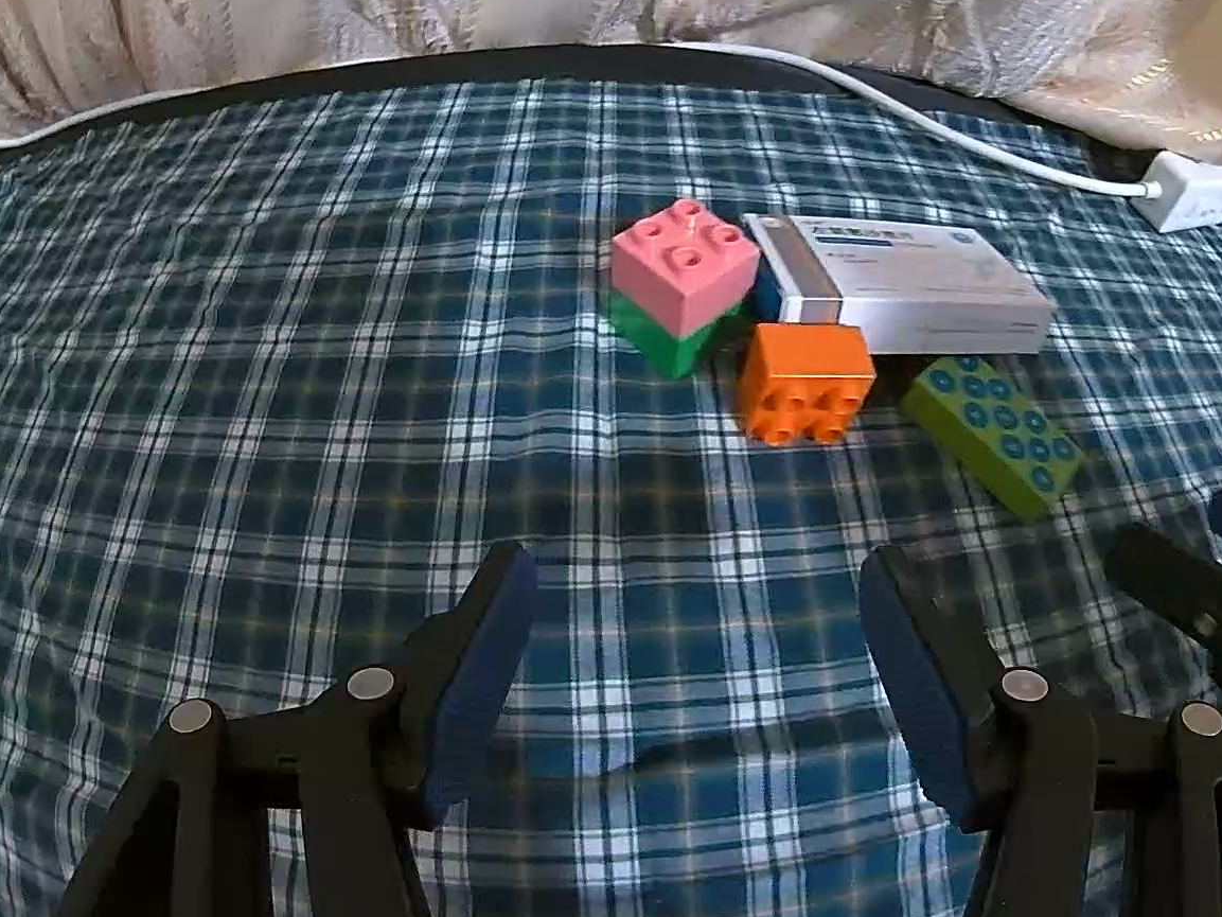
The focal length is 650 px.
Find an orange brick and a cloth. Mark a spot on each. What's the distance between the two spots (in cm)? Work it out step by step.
Orange brick: pixel (806, 380), depth ≈ 17.1 cm
Cloth: pixel (199, 404), depth ≈ 17.1 cm
Difference in the image plane ≈ 19.3 cm
Depth difference = 17.1 - 17.1 = 0.0 cm
Straight-line distance = √(difference in the image plane² + depth difference²) = √(19.3² + 0.0²) = 19.3 cm
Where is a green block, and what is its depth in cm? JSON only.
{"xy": [970, 408], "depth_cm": 19.1}
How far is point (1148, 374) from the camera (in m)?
0.236
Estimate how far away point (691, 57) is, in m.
0.335
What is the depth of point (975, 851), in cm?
12.3
